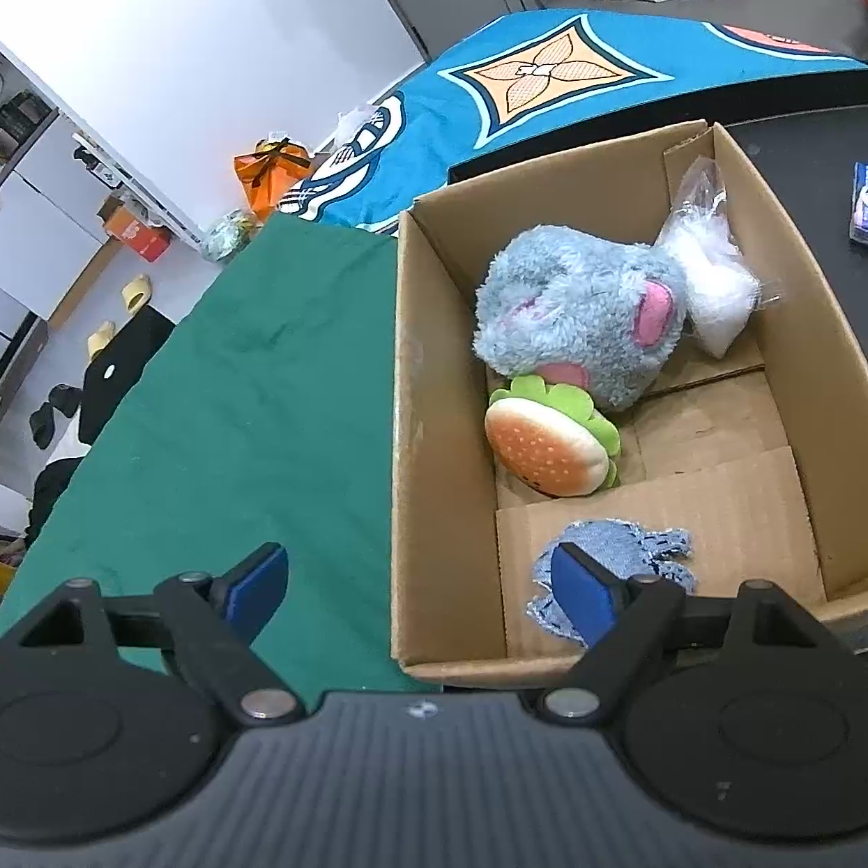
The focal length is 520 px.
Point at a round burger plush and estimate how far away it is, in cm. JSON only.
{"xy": [550, 435], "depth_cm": 20.6}
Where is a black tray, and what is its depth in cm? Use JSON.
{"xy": [805, 130], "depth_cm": 24.9}
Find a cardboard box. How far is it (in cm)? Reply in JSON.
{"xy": [767, 450], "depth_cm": 19.9}
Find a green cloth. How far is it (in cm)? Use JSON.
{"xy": [255, 431], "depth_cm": 38.3}
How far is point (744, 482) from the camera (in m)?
0.194
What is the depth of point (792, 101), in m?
0.248
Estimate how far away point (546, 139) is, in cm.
32.7
